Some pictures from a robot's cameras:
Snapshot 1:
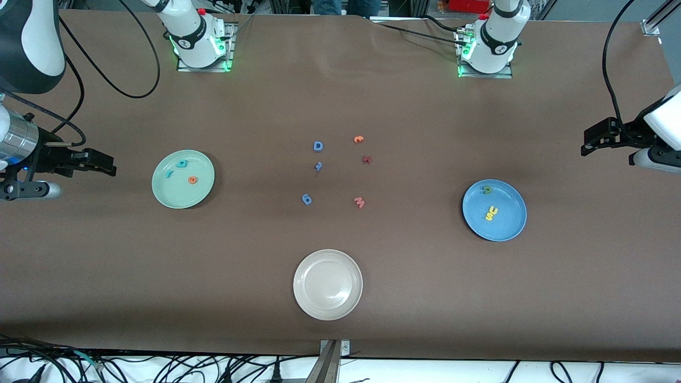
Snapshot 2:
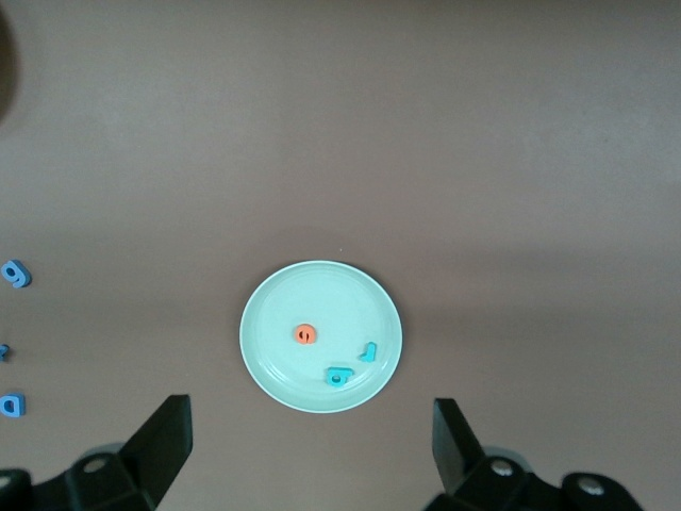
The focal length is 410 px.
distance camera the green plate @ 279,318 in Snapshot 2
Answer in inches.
20.4 inches
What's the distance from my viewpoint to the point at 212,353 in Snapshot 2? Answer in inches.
21.1 inches
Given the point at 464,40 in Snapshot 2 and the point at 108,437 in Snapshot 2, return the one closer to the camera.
the point at 464,40 in Snapshot 2
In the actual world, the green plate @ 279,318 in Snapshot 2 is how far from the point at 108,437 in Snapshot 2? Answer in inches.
12.1 inches
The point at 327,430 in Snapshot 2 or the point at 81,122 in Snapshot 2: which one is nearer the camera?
the point at 81,122 in Snapshot 2
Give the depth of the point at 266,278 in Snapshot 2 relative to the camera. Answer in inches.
19.7 inches
